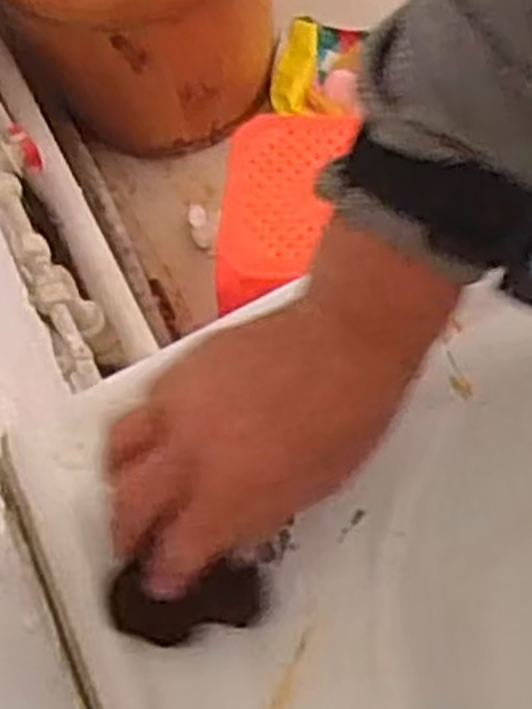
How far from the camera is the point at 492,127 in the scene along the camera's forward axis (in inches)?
13.68

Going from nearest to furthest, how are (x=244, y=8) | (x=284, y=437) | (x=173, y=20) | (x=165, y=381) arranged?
(x=284, y=437), (x=165, y=381), (x=173, y=20), (x=244, y=8)

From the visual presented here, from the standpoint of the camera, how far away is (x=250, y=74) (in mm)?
1356

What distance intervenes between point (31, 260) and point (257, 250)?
0.734ft

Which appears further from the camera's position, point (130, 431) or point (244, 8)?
point (244, 8)

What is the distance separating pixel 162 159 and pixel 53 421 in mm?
932

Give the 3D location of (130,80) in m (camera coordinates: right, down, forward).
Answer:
(-0.163, -0.330, 1.219)

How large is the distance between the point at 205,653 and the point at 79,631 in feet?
0.192

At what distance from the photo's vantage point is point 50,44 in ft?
3.816

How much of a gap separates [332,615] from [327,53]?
109.2cm

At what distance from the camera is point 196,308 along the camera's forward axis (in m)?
1.297

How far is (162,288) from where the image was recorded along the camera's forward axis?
4.279ft

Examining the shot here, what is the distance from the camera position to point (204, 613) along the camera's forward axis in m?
0.456

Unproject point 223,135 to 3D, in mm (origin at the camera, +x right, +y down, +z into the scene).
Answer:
(-59, -299, 1380)

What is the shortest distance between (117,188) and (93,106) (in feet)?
0.414

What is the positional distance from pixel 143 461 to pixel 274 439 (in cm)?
5.9

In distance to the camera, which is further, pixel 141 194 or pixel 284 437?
pixel 141 194

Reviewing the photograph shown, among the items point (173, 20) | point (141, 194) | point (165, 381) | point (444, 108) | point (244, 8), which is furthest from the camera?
point (141, 194)

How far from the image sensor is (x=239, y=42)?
1285mm

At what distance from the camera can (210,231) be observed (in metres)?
1.355

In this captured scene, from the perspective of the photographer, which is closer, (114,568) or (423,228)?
(423,228)

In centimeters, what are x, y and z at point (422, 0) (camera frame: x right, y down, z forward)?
(5.5, -12.5, 34.9)

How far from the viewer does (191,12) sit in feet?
3.715
